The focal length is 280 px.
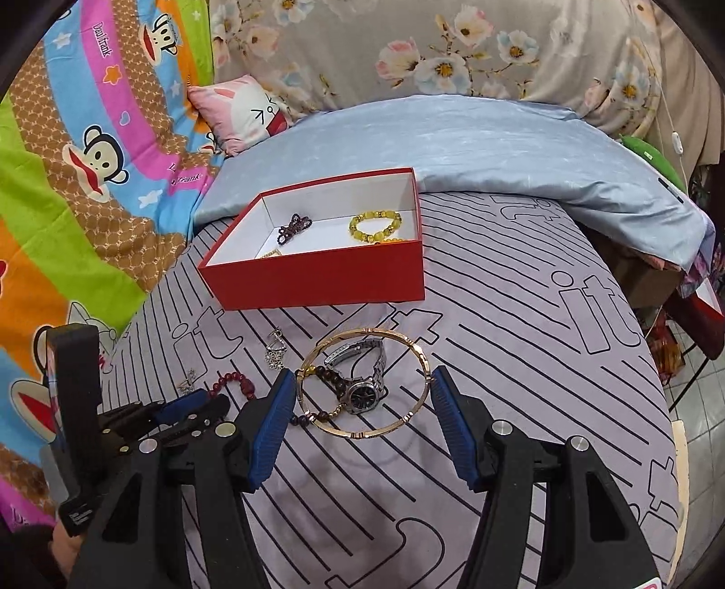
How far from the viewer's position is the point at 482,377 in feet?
0.637

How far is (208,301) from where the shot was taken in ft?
1.061

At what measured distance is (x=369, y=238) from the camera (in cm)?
33.8

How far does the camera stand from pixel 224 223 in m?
0.490

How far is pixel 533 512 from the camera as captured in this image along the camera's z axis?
11.6 cm

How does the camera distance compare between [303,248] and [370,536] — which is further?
[303,248]

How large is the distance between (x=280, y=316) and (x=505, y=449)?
9.91 inches

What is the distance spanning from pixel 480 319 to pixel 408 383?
0.283 ft

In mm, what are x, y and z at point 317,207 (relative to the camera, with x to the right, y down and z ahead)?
(-68, -143, 391)

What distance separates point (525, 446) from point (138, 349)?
0.417 m

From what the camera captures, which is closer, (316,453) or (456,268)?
(316,453)

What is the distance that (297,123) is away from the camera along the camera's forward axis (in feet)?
3.178

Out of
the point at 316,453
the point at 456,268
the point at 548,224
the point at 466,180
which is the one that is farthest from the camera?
the point at 466,180

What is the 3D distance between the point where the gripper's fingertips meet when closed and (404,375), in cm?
8.9

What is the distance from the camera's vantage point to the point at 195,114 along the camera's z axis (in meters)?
0.698

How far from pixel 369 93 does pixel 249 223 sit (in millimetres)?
945

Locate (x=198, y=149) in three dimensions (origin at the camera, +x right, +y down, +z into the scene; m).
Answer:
(-0.522, -0.491, 0.672)

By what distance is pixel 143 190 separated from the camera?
471 millimetres

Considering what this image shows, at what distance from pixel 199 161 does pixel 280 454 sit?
79.7 centimetres

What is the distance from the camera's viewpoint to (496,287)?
0.821ft

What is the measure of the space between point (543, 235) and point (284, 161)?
560mm

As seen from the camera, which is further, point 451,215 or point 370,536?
point 451,215

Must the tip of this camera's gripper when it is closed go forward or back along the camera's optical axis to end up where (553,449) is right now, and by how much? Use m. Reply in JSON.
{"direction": "back", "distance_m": 0.064}

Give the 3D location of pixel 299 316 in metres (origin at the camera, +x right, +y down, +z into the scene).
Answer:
(-0.064, 0.012, 0.274)

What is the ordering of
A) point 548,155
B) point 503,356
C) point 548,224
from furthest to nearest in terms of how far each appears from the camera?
point 548,155 → point 548,224 → point 503,356

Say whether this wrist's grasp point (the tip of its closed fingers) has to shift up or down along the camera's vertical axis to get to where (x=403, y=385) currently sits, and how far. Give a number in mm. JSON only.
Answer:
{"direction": "down", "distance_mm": 25}

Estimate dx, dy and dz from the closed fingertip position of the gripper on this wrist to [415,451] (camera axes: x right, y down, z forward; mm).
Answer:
(33, 62, 40)
